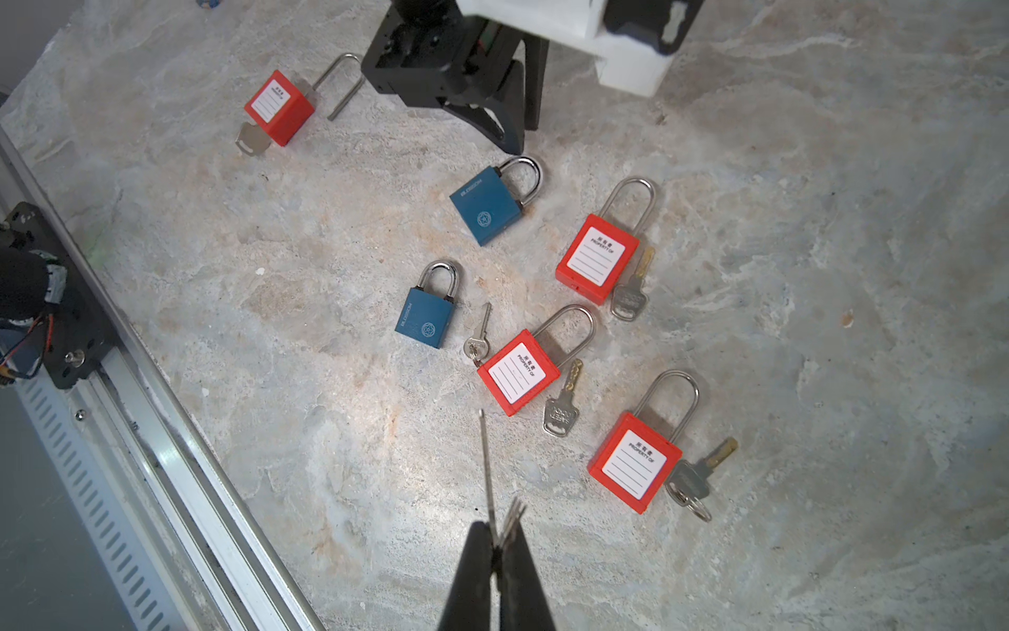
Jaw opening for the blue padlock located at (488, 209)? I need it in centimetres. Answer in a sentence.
A gripper closing on the blue padlock located at (488, 209) needs an opening of about 4.5 centimetres.
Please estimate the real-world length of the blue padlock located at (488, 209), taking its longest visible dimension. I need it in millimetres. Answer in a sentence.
In real life, the blue padlock located at (488, 209) is about 74 millimetres long.
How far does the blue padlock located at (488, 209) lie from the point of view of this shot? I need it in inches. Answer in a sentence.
The range from the camera to the blue padlock located at (488, 209) is 10.5 inches.
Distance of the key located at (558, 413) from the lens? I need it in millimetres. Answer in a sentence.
Along the camera's viewing axis, the key located at (558, 413) is 253 millimetres out.
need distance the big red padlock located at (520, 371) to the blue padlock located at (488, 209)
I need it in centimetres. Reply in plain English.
Straight-line distance, the big red padlock located at (520, 371) to the blue padlock located at (488, 209): 11.7 centimetres.
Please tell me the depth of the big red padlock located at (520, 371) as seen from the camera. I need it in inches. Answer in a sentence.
The estimated depth of the big red padlock located at (520, 371) from the camera is 9.6 inches.
